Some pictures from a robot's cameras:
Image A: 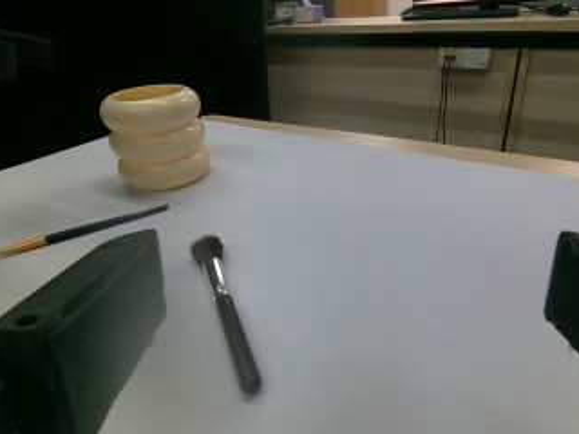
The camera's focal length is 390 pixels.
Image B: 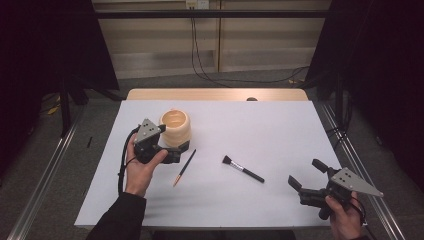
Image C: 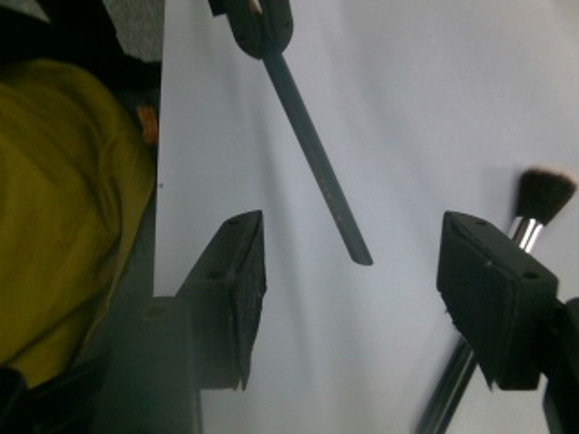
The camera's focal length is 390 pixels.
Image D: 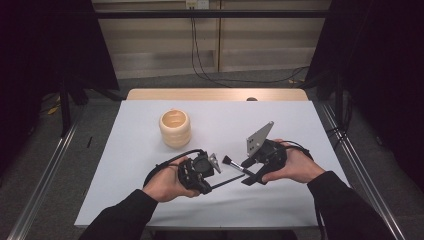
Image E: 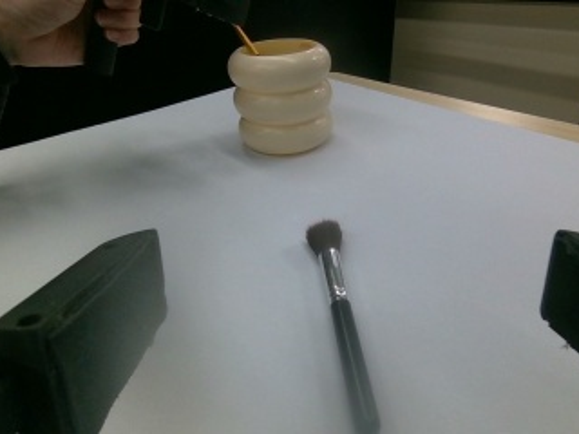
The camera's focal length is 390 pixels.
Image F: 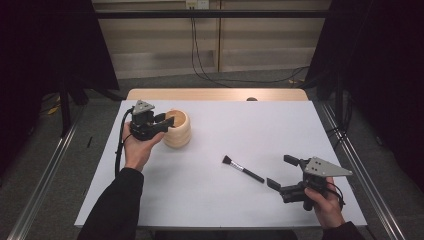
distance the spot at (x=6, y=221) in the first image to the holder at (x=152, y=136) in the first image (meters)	0.171
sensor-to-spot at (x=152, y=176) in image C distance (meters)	0.321
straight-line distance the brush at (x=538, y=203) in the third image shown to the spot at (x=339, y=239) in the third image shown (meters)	0.101
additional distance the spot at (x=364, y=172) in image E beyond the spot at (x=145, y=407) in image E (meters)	0.168
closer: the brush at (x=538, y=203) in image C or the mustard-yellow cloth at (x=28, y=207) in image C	brush
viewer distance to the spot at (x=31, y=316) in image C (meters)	0.267
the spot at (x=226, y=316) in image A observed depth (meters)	0.247
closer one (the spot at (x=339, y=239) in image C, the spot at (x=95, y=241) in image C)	spot at (x=339, y=239) in image C
